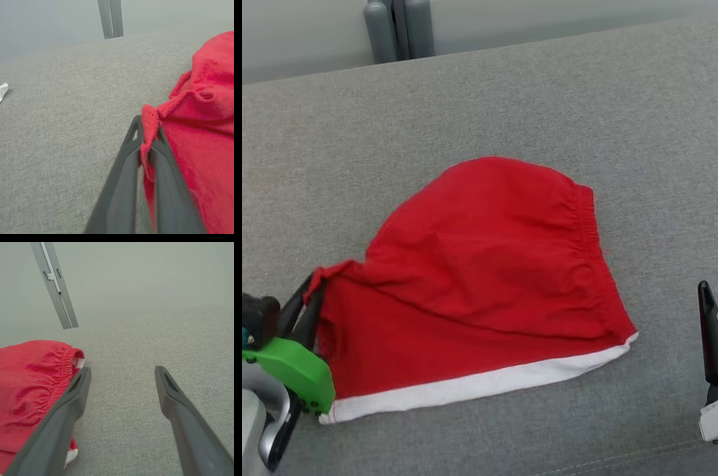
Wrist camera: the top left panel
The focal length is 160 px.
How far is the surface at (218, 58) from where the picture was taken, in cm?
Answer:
14.2
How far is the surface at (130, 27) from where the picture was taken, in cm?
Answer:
59.5
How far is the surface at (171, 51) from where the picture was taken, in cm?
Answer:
24.8
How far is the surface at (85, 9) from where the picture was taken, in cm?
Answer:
52.1
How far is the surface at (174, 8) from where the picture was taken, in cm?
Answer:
58.2
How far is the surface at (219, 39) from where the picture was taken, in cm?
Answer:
17.7
